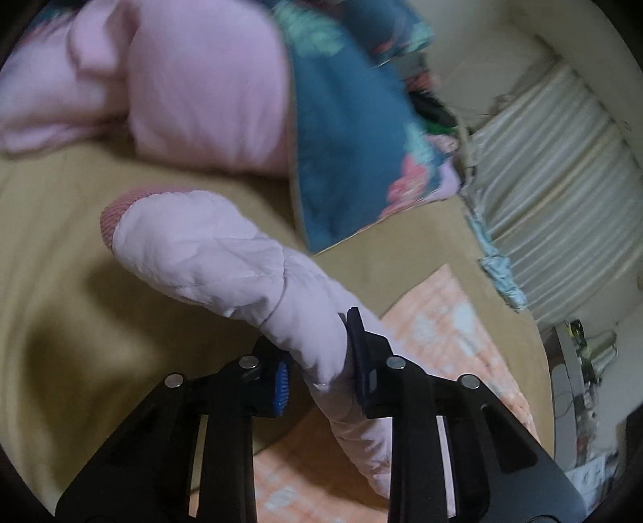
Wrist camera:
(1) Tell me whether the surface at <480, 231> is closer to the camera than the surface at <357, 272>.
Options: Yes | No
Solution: No
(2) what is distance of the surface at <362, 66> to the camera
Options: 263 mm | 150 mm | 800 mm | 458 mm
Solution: 263 mm
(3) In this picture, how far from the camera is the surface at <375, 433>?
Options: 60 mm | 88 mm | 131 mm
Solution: 88 mm
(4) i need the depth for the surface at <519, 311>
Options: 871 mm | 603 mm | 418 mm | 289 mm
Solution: 871 mm
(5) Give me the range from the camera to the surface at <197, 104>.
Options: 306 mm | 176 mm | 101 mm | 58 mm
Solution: 176 mm
